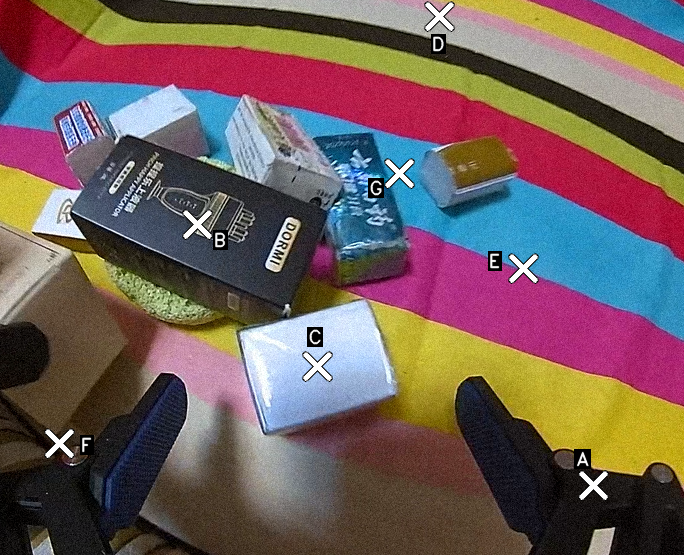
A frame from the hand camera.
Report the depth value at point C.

11.0 cm

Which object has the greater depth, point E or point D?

point D

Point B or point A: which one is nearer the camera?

point A

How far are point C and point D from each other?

34.5 cm

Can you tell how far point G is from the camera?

19.7 cm

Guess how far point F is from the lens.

12.4 cm

